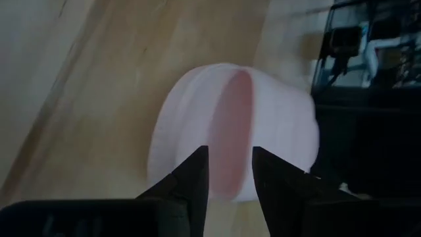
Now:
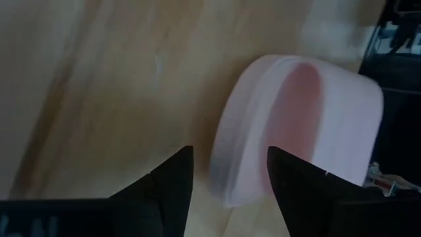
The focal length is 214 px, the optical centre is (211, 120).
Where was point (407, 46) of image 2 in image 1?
[344, 75]
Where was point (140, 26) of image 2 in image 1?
[123, 46]
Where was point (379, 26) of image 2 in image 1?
[321, 59]
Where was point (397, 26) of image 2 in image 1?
[334, 59]
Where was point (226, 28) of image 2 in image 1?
[191, 52]
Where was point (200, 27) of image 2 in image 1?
[170, 50]
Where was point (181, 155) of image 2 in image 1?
on the gripper
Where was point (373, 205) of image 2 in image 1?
on the gripper
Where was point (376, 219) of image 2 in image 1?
on the gripper
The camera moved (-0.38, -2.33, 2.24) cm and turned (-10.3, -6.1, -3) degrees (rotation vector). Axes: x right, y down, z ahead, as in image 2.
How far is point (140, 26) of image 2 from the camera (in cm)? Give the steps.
In image 1: (123, 46)
Lens distortion: small
Without the rotation = (123, 46) rotated by (10.3, 6.1, 3) degrees = (148, -1)
Parallax in y = -1 − 26 = -27 px
Pixels from centre = -1 − 120 = -121 px
Depth = (focal length × move down − pixels from centre × move ahead) ÷ parallax = (214 × (-2.33) − (-121) × 2.24) ÷ (-27) = (-498.62 − (-271.04)) ÷ (-27) = -227.58 ÷ (-27) = 8.4 cm
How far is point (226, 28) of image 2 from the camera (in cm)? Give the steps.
In image 1: (191, 52)
Lens distortion: small
Without the rotation = (191, 52) rotated by (10.3, 6.1, 3) degrees = (218, 6)
Parallax in y = 6 − 28 = -22 px
Pixels from centre = 6 − 120 = -114 px
Depth = (focal length × move down − pixels from centre × move ahead) ÷ parallax = (214 × (-2.33) − (-114) × 2.24) ÷ (-22) = (-498.62 − (-255.36)) ÷ (-22) = -243.26 ÷ (-22) = 11.1 cm
